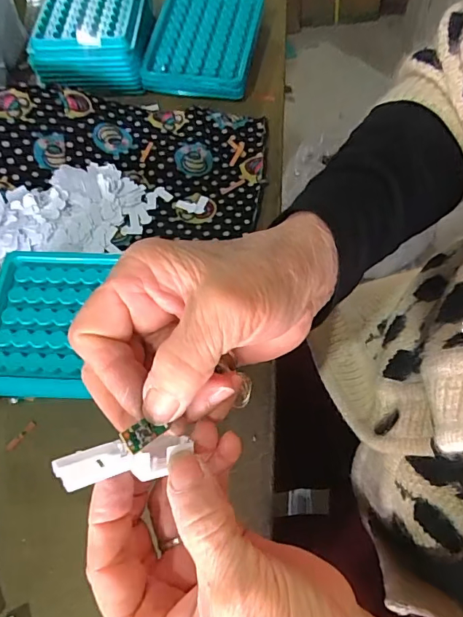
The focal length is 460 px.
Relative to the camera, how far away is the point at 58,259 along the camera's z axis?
0.320 meters

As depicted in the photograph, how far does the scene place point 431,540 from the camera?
26.9 centimetres

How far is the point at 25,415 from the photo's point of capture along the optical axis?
0.305 metres

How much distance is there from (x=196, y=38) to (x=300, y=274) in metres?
0.367

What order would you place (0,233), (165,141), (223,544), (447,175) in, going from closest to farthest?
(223,544) < (447,175) < (0,233) < (165,141)

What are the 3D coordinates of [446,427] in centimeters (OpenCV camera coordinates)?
(10.3, 5.8, 21.4)

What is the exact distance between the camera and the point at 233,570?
0.532 ft

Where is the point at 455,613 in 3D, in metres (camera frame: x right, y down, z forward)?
(0.134, 0.182, 0.258)

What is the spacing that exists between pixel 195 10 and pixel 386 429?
0.438 m

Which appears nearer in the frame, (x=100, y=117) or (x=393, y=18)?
(x=100, y=117)

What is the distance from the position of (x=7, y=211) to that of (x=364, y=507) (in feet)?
1.170

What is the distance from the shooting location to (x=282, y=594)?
0.531 ft

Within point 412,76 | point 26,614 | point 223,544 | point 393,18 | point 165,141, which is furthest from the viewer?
point 393,18

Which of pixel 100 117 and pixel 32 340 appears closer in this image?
pixel 32 340

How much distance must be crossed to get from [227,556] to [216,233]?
0.821 ft

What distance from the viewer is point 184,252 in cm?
19.3

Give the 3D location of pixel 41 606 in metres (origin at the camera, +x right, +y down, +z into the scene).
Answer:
(-0.106, 0.167, 0.248)

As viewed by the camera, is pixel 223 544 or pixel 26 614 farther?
pixel 26 614

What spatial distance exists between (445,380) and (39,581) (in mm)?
249

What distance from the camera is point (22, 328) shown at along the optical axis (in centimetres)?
29.6

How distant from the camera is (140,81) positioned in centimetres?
44.5

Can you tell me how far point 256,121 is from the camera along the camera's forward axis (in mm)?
426

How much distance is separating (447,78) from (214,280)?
21.9 centimetres
